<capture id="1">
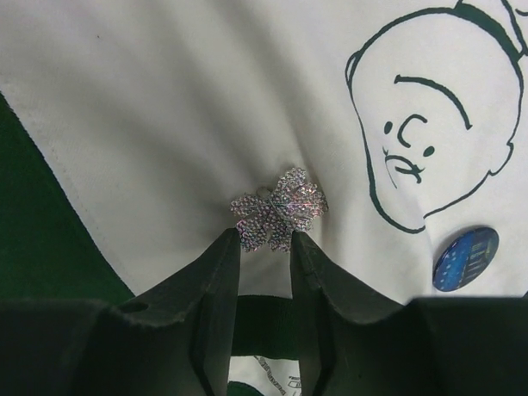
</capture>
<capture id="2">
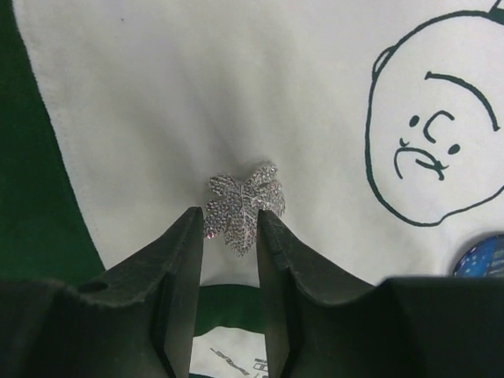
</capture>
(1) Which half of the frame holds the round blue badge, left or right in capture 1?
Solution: Right.
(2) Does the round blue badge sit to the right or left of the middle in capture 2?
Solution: Right.
